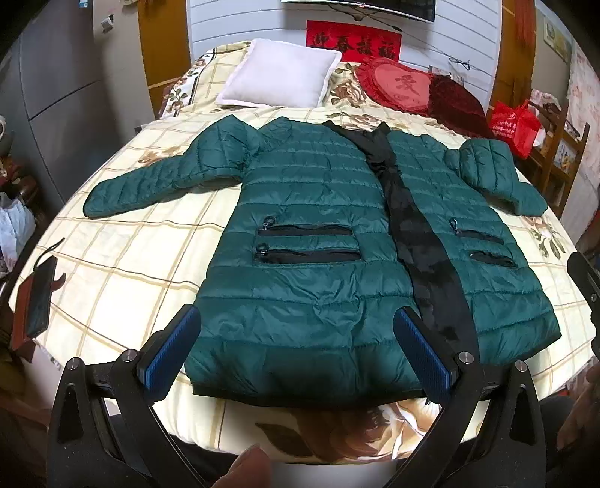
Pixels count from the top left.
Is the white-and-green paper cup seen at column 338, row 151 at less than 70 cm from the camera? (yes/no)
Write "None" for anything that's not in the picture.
None
What's the distance to the quilted green coat seen at column 319, row 233 from the camera position? (in centimetres) No need to be exact. Write "None" for anything that's not in the picture.
27 cm
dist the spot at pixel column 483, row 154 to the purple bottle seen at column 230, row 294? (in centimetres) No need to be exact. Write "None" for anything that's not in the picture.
None
Depth to the spot at pixel column 284, row 80, please. (in centimetres) No need to be exact.
71 cm
How far is the checked bed seen at column 123, row 270 from where the picture was taken? (in centimetres) No need to be exact. Write "None" for anything that's not in the picture.
27 cm
